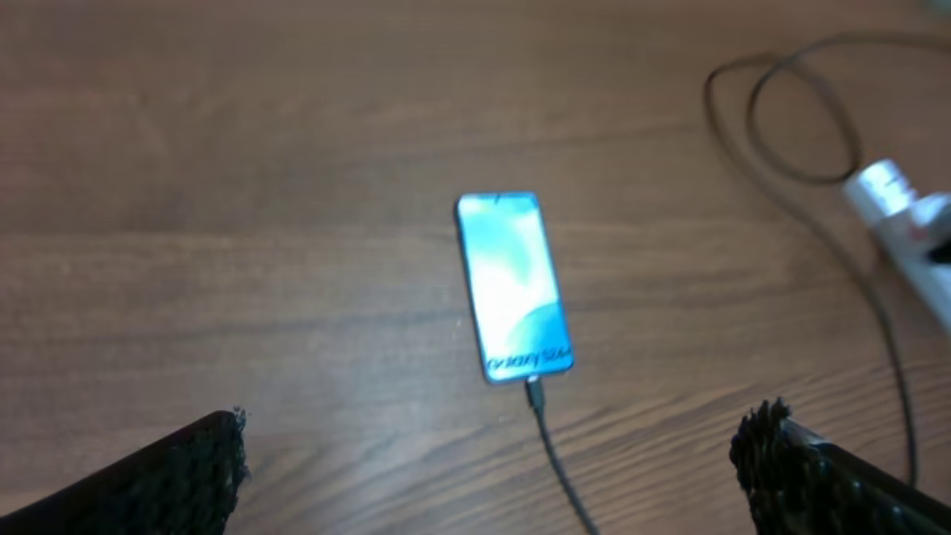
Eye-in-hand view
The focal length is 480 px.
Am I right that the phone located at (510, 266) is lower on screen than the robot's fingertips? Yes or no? No.
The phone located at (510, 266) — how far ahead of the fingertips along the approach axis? Approx. 29.4 centimetres.
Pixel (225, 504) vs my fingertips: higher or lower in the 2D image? Lower.
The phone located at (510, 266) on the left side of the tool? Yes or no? No.
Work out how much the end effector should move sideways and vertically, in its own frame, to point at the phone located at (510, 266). Right: 2.9 centimetres, then down: 10.5 centimetres.
